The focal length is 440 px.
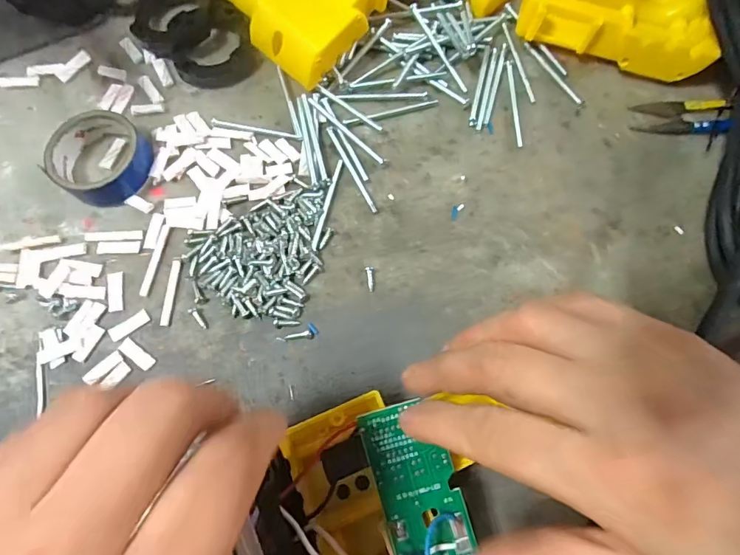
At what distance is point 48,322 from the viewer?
0.233 metres

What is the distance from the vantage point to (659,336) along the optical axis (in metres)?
0.139

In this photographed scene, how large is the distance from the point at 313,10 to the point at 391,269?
0.514 ft

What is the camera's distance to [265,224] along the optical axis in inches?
9.78

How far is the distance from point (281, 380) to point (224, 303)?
0.052 metres

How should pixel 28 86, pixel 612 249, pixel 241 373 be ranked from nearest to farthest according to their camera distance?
1. pixel 241 373
2. pixel 612 249
3. pixel 28 86

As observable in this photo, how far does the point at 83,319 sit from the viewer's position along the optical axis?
23.3cm

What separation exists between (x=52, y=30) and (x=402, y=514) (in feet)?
1.181

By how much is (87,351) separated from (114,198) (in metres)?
0.088

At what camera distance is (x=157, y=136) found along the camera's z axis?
264 mm

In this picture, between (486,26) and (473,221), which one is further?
(486,26)

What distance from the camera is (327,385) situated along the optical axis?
0.227 m

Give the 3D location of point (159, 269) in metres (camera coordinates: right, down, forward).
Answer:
(-0.118, -0.004, 0.243)

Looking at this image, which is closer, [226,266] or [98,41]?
[226,266]

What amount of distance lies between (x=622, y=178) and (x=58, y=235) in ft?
1.095

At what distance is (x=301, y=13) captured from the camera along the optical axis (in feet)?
0.823

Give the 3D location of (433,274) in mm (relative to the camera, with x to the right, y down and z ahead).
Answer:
(36, -2, 246)

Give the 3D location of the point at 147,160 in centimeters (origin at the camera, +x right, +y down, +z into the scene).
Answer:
(-13.3, -7.0, 26.0)

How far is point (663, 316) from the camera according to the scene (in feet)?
0.774

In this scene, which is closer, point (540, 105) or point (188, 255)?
point (188, 255)

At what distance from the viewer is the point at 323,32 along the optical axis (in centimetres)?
25.0

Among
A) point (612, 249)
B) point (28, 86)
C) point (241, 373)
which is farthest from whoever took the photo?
point (28, 86)

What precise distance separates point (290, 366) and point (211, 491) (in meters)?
0.128
